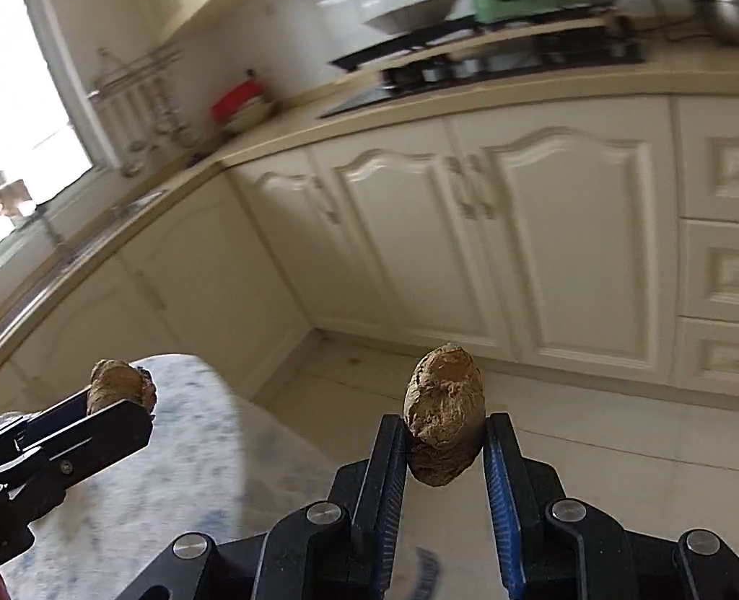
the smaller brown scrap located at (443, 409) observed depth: 11 centimetres
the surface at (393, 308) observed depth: 124 centimetres
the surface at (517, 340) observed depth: 103 centimetres
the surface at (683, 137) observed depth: 51 centimetres
